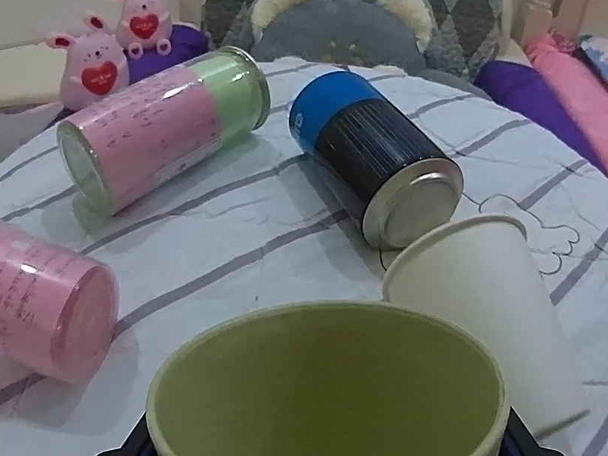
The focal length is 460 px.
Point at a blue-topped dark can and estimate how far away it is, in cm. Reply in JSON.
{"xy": [392, 178], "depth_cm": 21.8}
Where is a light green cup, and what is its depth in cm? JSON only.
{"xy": [326, 441], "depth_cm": 13.3}
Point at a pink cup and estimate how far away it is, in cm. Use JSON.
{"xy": [39, 303], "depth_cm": 15.3}
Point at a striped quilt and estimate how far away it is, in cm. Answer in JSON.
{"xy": [243, 233], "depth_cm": 25.7}
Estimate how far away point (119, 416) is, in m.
0.177
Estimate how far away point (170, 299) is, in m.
0.221
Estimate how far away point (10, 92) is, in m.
0.879
